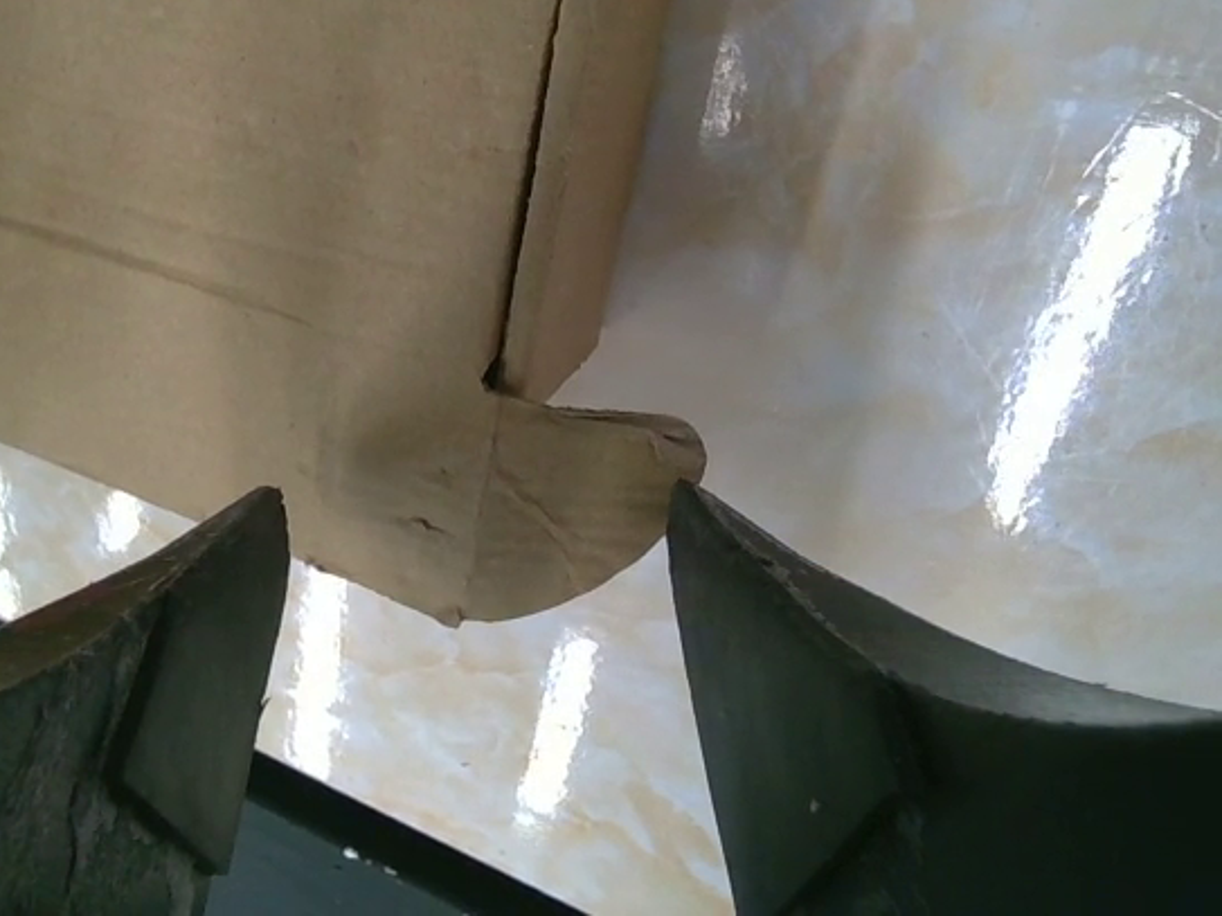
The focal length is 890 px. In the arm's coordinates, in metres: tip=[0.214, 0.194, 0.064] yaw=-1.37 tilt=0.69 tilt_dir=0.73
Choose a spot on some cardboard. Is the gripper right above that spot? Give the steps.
Cardboard: pixel (210, 156)
Spot straight below the gripper: (479, 502)
Offset right in the picture ≈ -0.047 m
Offset up in the picture ≈ 0.055 m
Picture right, in the arm's axes = (cos(yaw), sin(yaw)) = (cos(-1.37), sin(-1.37)) = (0.199, -0.980)
Picture up, in the arm's axes = (-sin(yaw), cos(yaw)) = (0.980, 0.199)
Move = offset right × picture right + offset up × picture up = -0.047 × (0.199, -0.980) + 0.055 × (0.980, 0.199) = (0.045, 0.057) m
New position = tip + move = (0.214, 0.194) + (0.045, 0.057) = (0.259, 0.251) m
Distance to move = √(0.045² + 0.057²) = 0.073 m
Lined up (within 0.02 m)? 0.073 ≥ 0.02, so no
